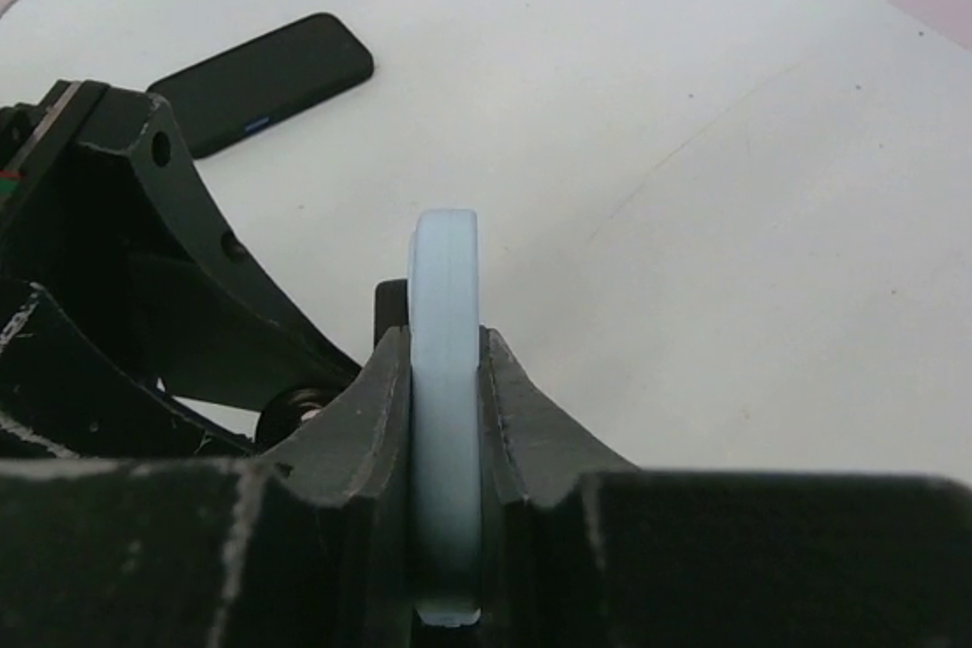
The lateral correction needed for the black phone is to the left.
The remaining forward travel before the fingers are even with the black phone is 32.4 cm.
